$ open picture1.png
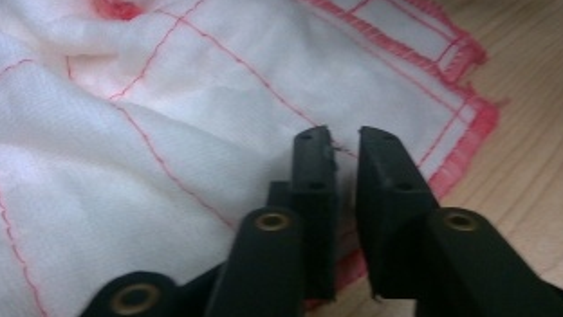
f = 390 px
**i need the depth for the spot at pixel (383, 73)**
116 mm from the camera.

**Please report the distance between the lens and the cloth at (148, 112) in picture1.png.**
It's roughly 92 mm from the lens.

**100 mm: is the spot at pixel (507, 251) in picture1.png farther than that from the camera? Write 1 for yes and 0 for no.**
0

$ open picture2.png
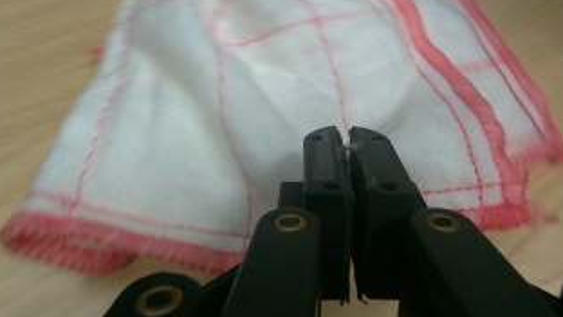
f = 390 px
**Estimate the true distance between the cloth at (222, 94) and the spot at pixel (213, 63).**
They're about 17 mm apart.

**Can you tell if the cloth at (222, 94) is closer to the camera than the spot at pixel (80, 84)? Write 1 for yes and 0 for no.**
1

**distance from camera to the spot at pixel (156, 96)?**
Estimated at 139 mm.

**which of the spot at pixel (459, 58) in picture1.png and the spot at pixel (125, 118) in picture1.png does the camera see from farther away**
The spot at pixel (459, 58) in picture1.png, I'd say.

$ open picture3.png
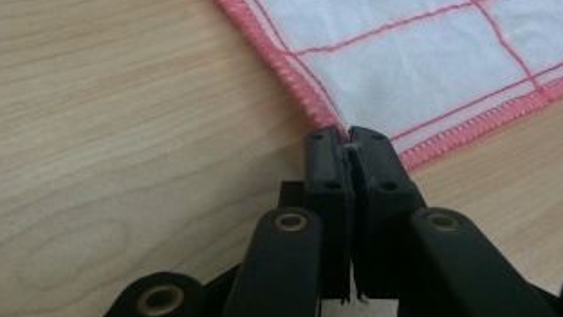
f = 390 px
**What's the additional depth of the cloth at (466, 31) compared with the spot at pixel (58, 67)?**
Just about 24 mm.

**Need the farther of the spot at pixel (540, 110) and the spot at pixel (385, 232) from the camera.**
That's the spot at pixel (540, 110).

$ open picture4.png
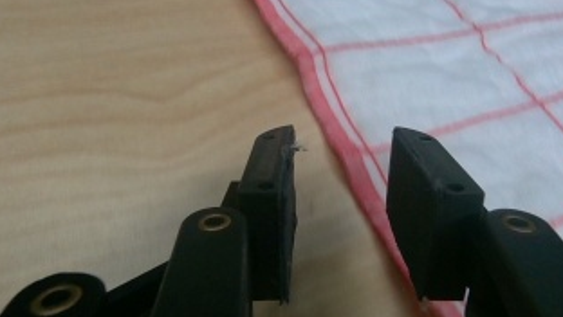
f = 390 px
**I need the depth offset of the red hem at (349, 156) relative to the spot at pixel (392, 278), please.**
Roughly 22 mm farther from the camera.

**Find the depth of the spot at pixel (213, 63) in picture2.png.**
Roughly 145 mm.

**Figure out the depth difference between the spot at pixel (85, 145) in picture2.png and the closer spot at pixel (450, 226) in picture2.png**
About 55 mm.

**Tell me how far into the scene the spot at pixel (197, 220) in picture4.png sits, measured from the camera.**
The spot at pixel (197, 220) in picture4.png sits about 74 mm away.

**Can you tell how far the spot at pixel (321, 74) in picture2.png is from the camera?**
The spot at pixel (321, 74) in picture2.png sits about 147 mm away.

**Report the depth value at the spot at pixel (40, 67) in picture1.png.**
The depth is 96 mm.

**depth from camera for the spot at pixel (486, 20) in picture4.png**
Depth: 189 mm.

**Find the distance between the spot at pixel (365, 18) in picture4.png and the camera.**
Maybe 181 mm.

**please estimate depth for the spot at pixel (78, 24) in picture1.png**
98 mm or so.

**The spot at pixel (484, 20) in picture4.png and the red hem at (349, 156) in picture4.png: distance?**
Around 115 mm, point to point.

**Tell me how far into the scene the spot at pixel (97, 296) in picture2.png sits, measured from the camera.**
I'd say 120 mm.

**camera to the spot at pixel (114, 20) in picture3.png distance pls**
I'd estimate 128 mm.

